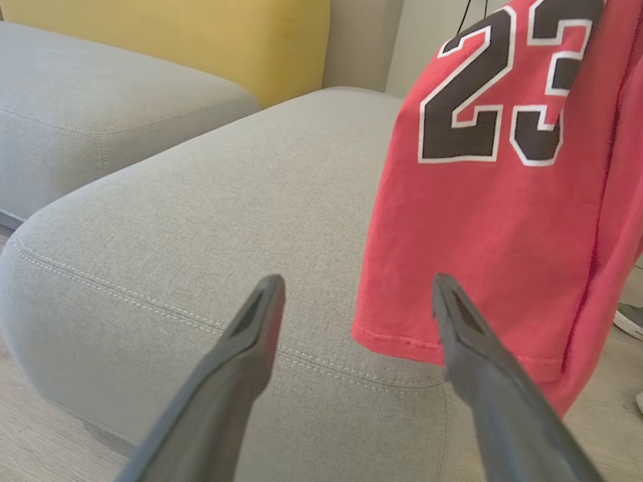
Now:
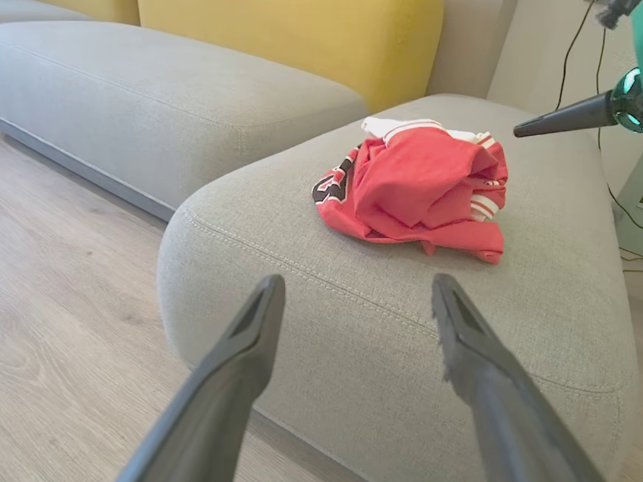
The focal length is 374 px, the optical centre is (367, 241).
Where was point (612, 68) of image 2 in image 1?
hidden
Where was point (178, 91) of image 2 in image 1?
[28, 98]
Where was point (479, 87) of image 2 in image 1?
[377, 79]
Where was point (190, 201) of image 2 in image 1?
[21, 228]
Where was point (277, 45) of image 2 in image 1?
[156, 38]
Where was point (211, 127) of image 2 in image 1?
[65, 137]
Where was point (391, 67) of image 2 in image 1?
[278, 61]
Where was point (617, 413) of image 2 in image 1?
[443, 404]
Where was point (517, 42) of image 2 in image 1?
[410, 33]
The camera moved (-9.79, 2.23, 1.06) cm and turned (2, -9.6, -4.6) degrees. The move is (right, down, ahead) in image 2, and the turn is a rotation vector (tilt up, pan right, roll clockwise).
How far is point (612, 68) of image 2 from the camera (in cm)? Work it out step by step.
Same point in image 1: hidden, so can't triangulate
Estimated depth ≈ 120.3 cm
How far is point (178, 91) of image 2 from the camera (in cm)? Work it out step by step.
Same point in image 1: (28, 98)
Lens distortion: too large to triangulate
Estimated depth ≈ 74.8 cm
